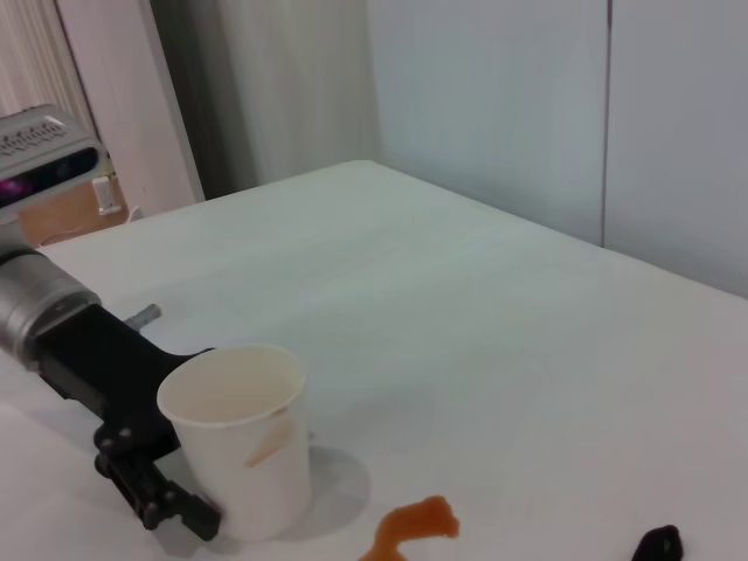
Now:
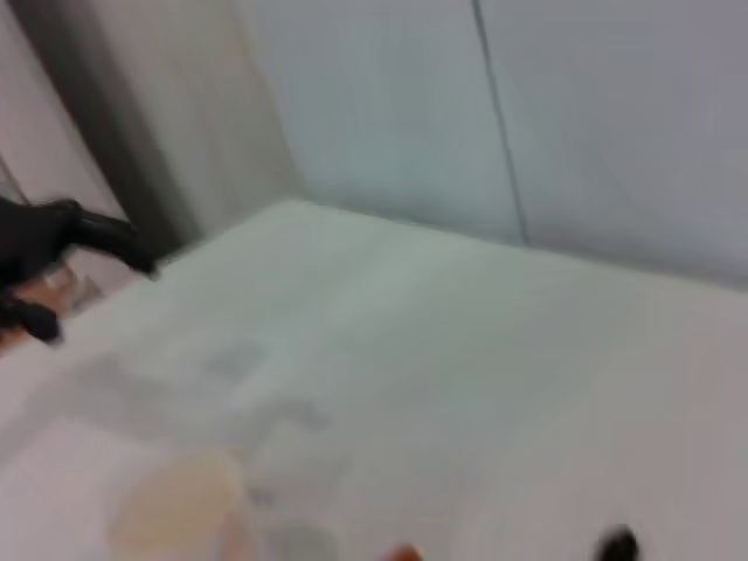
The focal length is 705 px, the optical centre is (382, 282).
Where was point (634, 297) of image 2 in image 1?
[711, 317]
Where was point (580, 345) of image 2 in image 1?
[647, 349]
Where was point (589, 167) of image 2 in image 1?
[694, 178]
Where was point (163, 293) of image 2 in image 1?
[227, 220]
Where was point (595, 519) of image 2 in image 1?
[640, 511]
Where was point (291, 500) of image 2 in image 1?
[327, 428]
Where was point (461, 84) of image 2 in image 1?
[578, 71]
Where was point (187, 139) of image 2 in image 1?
[272, 91]
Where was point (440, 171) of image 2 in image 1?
[531, 157]
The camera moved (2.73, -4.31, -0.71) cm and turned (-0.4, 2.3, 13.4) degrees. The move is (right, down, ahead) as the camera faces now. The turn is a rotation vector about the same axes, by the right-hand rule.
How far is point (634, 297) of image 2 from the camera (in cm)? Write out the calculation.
Same point in image 1: (711, 317)
Lens distortion: small
Corrected for the turn = (711, 317) rotated by (0.4, -2.3, -13.4) degrees = (676, 239)
Disparity in y = 239 - 297 = -58 px
Pixels from centre = 239 - 282 = -43 px
Depth = (focal length * move down - pixels from centre * move ahead) / disparity = (705 * (-4.31) - (-43) * (-0.71)) / (-58) = (-3038.55 - 30.53) / (-58) = -3069.08 / (-58) = 52.9 cm
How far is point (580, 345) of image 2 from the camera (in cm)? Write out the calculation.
Same point in image 1: (647, 349)
Lens distortion: small
Corrected for the turn = (647, 349) rotated by (0.4, -2.3, -13.4) degrees = (623, 284)
Disparity in y = 284 - 345 = -61 px
Pixels from centre = 284 - 282 = 2 px
Depth = (focal length * move down - pixels from centre * move ahead) / disparity = (705 * (-4.31) - 2 * (-0.71)) / (-61) = (-3038.55 - (-1.42)) / (-61) = -3037.13 / (-61) = 49.8 cm
